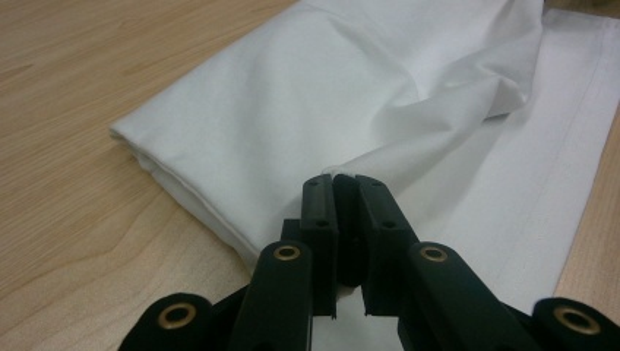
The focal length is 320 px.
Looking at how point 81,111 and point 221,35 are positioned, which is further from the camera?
point 221,35

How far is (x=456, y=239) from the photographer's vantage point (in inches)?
5.05

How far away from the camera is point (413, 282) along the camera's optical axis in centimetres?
6.4

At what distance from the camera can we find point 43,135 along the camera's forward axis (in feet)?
0.562

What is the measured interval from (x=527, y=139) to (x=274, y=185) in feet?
0.502

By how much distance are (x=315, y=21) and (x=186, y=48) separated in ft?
0.320

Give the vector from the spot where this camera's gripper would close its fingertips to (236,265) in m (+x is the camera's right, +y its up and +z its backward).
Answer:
(-0.040, -0.029, -0.017)

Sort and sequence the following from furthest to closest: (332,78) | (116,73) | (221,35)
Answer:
(221,35) → (116,73) → (332,78)

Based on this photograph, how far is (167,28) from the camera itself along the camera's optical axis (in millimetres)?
244

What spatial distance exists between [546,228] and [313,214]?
12.7 centimetres

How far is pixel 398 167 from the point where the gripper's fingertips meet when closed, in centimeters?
3.1

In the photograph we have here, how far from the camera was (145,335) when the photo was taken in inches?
1.99

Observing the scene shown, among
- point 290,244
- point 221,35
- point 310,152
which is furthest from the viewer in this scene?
point 221,35

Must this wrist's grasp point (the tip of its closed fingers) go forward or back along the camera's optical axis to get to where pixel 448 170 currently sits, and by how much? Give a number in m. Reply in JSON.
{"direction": "forward", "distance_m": 0.037}

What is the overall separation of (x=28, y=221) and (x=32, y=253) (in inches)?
0.71

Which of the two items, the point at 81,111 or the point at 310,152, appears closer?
the point at 310,152

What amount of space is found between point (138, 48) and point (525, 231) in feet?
0.864

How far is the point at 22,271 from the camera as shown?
0.126m

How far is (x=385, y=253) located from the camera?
2.85 inches

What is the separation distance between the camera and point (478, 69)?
18.3 centimetres

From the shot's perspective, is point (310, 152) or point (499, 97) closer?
point (310, 152)

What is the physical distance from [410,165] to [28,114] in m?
0.212

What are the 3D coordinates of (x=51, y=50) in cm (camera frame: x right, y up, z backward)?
(-18.1, 8.8, -22.1)

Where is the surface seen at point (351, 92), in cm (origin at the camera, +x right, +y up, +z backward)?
(2.3, 4.5, -17.3)

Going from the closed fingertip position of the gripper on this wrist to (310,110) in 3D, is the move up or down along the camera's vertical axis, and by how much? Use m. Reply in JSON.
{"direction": "up", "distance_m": 0.040}

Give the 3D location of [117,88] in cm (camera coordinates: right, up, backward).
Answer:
(-12.1, 5.5, -19.8)

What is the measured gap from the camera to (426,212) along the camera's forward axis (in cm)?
13.0
